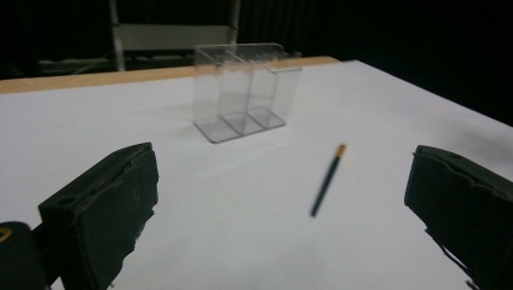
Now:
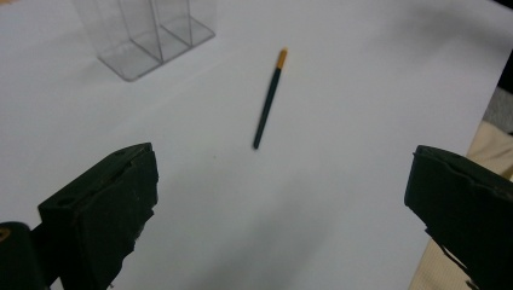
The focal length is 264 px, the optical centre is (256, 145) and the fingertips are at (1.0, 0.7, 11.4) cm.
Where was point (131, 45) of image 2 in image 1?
[218, 120]
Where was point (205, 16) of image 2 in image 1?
[280, 111]
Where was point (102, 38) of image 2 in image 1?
[201, 111]
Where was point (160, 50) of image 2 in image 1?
[243, 126]
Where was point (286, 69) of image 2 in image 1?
[344, 159]
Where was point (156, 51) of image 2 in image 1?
[239, 126]
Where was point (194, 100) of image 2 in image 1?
[263, 167]
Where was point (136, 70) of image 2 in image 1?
[220, 137]
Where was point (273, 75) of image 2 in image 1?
[332, 161]
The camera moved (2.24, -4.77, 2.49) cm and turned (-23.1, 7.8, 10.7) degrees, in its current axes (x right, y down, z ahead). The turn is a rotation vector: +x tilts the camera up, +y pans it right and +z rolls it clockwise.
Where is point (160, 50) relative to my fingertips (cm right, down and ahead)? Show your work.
Same point in image 1: (243, 126)
Lens distortion: small
With the camera's turn undone = (243, 126) rotated by (23.1, -7.8, -10.7) degrees = (188, 15)
Shift in y = 15 - 50 = -35 px
Pixels from centre = 15 - 145 = -130 px
Depth = (focal length * move down - pixels from centre * move ahead) / shift = (264 * (-4.77) - (-130) * 2.49) / (-35) = (-1259.28 - (-323.7)) / (-35) = -935.58 / (-35) = 26.7 cm
Right of the camera = (x - centre x) * depth / focal length = (160 - 256) * 26.7 / 264 = -9.7 cm
Down from the camera = (y - centre y) * depth / focal length = (50 - 145) * 26.7 / 264 = -9.6 cm
From the fingertips = (right, down, depth) - fingertips = (-9.7, -9.6, 26.7) - (1.0, 0.7, 11.4) = (-10.7, -10.3, 15.3) cm
Between the fingers? no
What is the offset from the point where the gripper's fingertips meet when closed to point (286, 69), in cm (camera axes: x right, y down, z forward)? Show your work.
Same point in image 1: (344, 159)
Lens distortion: small
With the camera's turn undone = (344, 159) rotated by (23.1, -7.8, -10.7) degrees = (301, 36)
Shift in y = 36 - 69 = -33 px
Pixels from centre = 36 - 145 = -109 px
Depth = (focal length * move down - pixels from centre * move ahead) / shift = (264 * (-4.77) - (-109) * 2.49) / (-33) = (-1259.28 - (-271.41)) / (-33) = -987.87 / (-33) = 29.9 cm
Right of the camera = (x - centre x) * depth / focal length = (286 - 256) * 29.9 / 264 = 3.4 cm
Down from the camera = (y - centre y) * depth / focal length = (69 - 145) * 29.9 / 264 = -8.6 cm
From the fingertips = (right, down, depth) - fingertips = (3.4, -8.6, 29.9) - (1.0, 0.7, 11.4) = (2.4, -9.3, 18.5) cm
Between the fingers? no
